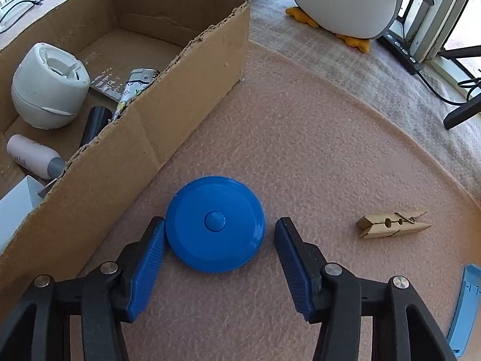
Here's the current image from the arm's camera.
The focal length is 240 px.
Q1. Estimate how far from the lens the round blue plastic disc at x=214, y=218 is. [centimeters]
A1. 11.0 cm

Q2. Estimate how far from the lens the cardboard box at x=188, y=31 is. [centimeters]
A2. 17.5 cm

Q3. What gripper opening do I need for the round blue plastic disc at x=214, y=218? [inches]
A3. 1.9 in

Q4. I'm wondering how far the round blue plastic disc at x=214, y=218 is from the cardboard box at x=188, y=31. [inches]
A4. 5.9 in

